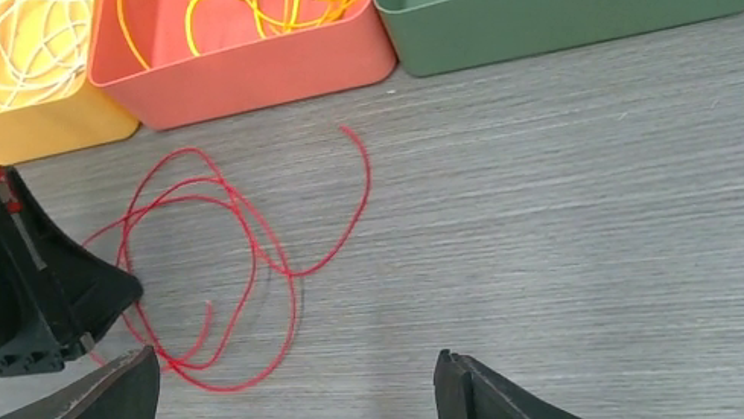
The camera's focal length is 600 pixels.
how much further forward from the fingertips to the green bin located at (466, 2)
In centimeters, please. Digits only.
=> 20.8
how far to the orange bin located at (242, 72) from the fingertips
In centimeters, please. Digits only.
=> 24.9
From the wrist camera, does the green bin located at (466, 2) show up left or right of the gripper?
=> right
